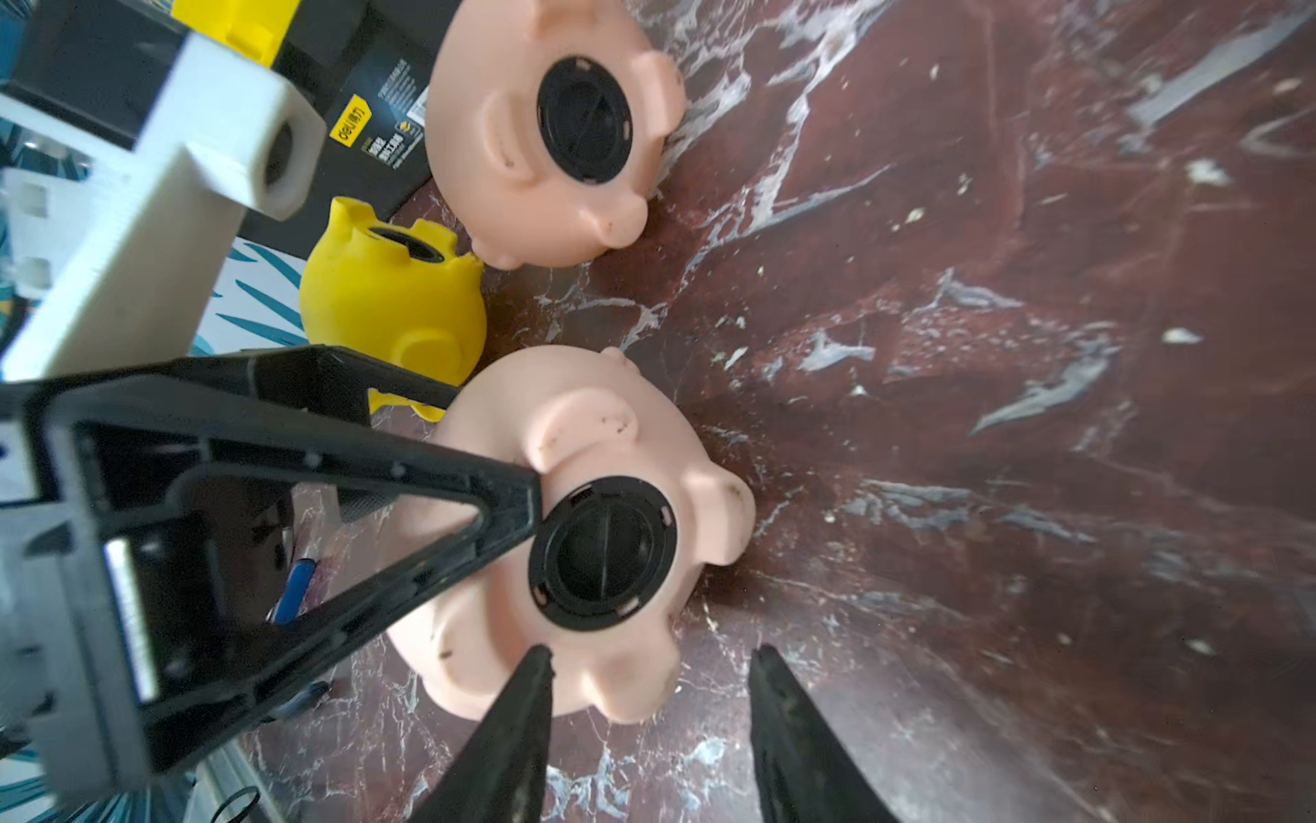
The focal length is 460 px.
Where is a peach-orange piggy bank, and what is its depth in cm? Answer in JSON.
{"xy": [555, 135], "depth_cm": 18.2}
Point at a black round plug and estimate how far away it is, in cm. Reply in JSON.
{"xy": [602, 553], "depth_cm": 13.0}
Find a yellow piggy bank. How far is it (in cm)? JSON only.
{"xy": [398, 307], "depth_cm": 25.6}
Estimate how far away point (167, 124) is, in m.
0.106
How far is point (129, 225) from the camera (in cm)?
10.4
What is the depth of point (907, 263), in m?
0.159
